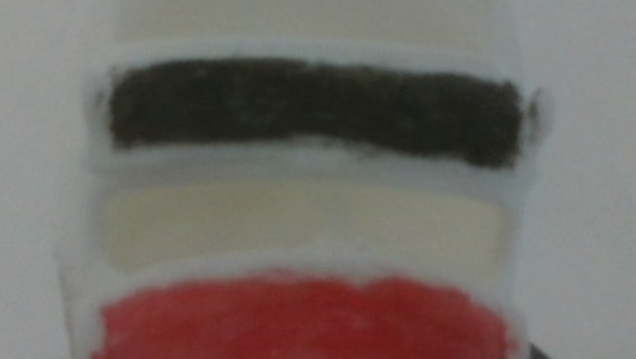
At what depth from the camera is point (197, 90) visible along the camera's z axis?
90 millimetres

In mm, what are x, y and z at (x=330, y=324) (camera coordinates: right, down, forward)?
(1, 14, 90)

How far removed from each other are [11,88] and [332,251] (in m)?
0.150

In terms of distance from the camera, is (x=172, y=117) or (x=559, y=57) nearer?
(x=172, y=117)

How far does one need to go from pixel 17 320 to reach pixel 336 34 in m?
0.158

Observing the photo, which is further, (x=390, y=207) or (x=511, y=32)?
(x=511, y=32)

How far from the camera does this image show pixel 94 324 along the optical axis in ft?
0.308

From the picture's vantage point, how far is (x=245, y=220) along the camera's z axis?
0.302 ft

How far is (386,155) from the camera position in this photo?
9.3 cm

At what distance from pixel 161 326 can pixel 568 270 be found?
0.174 meters

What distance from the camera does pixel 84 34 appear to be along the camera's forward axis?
219mm

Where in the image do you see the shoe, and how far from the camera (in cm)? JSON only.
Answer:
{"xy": [301, 128], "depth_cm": 9.1}

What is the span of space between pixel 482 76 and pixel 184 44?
15.4 cm

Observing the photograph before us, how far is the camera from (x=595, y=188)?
241mm

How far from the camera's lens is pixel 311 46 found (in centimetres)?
9.3

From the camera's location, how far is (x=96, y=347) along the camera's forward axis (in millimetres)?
94

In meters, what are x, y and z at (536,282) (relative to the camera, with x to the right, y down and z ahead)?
(0.055, 0.026, 0.244)
